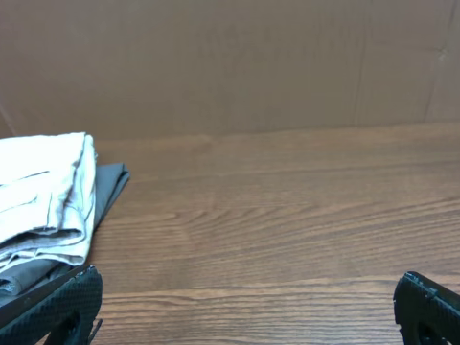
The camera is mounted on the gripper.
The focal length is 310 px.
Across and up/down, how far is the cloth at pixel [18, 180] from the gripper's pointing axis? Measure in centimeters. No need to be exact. 27 left / 9 down
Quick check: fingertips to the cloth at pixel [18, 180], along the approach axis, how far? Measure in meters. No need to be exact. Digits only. 0.24
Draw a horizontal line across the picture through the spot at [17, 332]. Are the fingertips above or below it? above
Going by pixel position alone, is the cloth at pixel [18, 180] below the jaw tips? no
